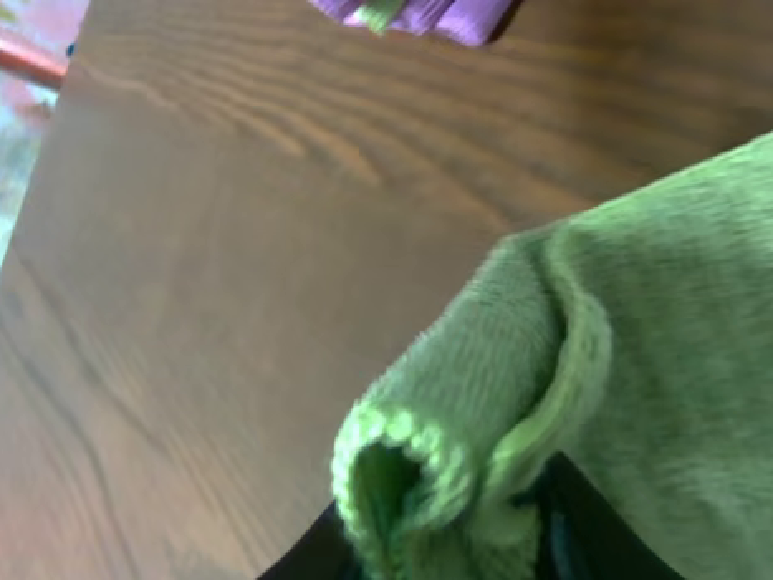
wrist frame vert delta from the gripper axis to the green cloth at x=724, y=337: Up 0.9 centimetres.
TCP to the green cloth along tool axis: 4.1 centimetres.
left or right from the fingertips to the green cloth: Right.
